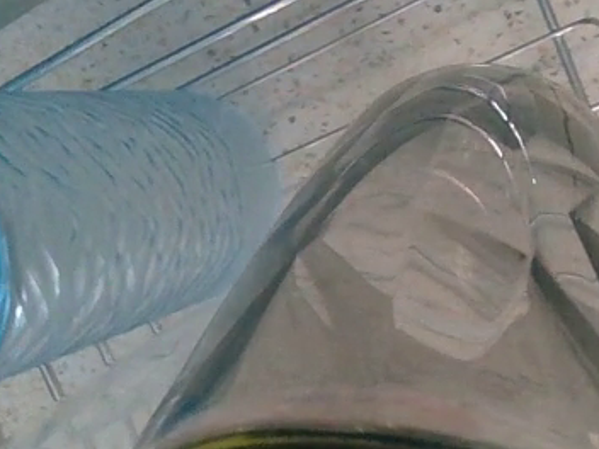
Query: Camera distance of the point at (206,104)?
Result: 25.2 cm
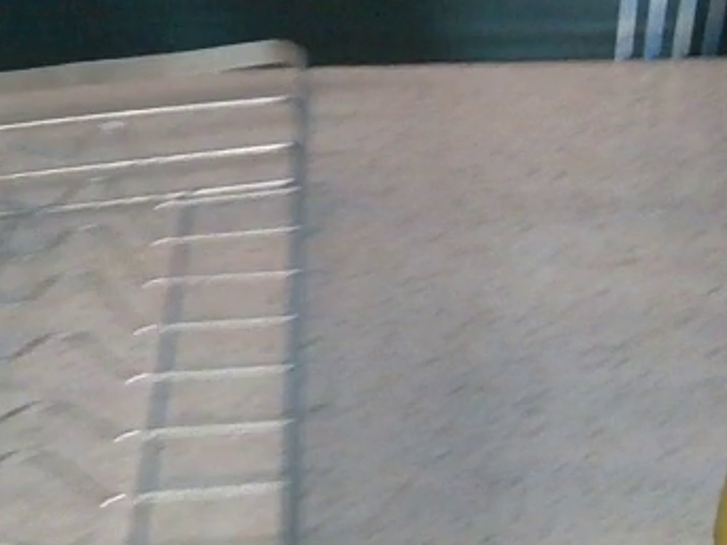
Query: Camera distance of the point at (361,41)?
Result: 57.8 cm
